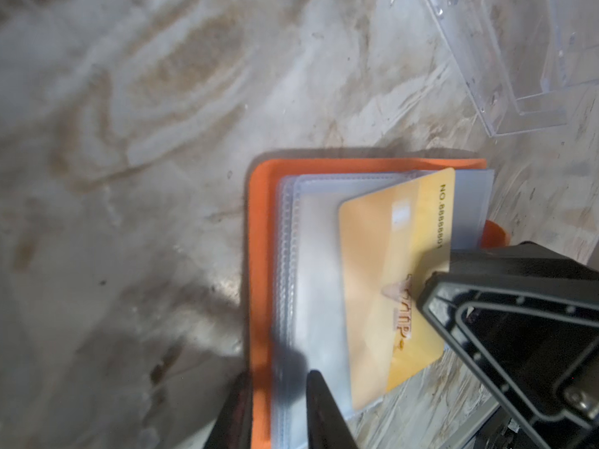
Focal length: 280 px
Prompt: camera to the gold credit card @ [383, 270] distance pls
Roughly is fine. Write numbers in words.
Response: eleven centimetres

Prompt: camera to the point at [535, 370] distance pls
Roughly is fine. Write numbers in words.
Response: twelve centimetres

Prompt: camera to the point at [303, 189] distance pls
Roughly is fine. Write numbers in words.
Response: eight centimetres

Prompt: camera to the point at [157, 59] distance pls
Roughly is fine. Write numbers in words.
Response: six centimetres

